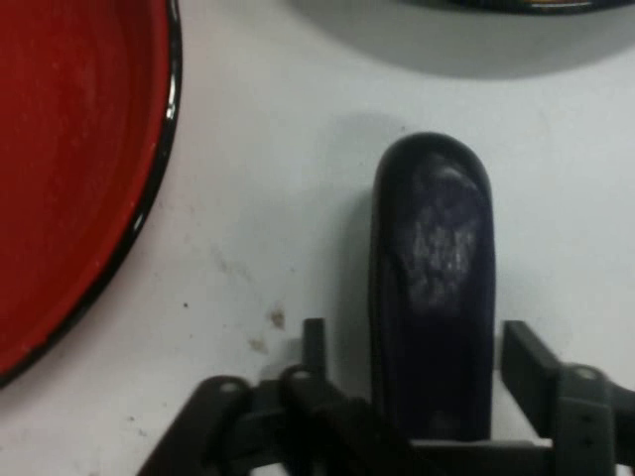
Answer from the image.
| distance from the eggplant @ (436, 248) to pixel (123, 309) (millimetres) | 114 |
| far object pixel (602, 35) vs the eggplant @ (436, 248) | pixel (602, 35) |
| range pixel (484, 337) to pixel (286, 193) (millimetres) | 88 |
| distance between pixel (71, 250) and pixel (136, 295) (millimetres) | 26 |
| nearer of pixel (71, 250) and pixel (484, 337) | pixel (484, 337) |
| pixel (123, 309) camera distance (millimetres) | 214 |
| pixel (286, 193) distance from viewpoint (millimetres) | 217 |
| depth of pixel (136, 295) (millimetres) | 215 |
